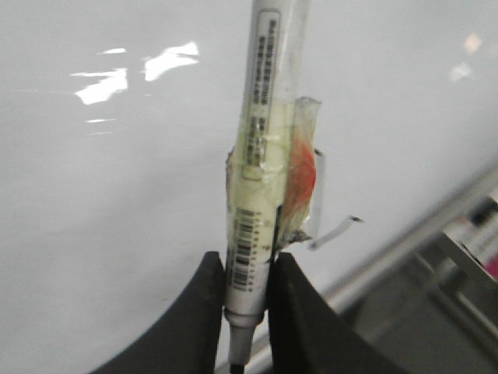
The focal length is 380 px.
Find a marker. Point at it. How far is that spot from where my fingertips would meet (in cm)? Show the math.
Where the fingertips would meet: at (248, 280), depth ≈ 11.6 cm
Marker: at (258, 163), depth ≈ 10.5 cm
Ahead = object depth - fingertip depth = 10.5 - 11.6 = -1.1 cm
Right of the fingertips ≈ 0.3 cm
Down from the fingertips ≈ -3.5 cm
Distance = sqrt(ahead^2 + right^2 + down^2) = sqrt((-1.1)^2 + 0.3^2 + (-3.5)^2) = 3.7 cm
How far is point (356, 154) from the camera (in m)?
0.248
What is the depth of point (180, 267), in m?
0.211
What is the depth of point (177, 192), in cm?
20.5
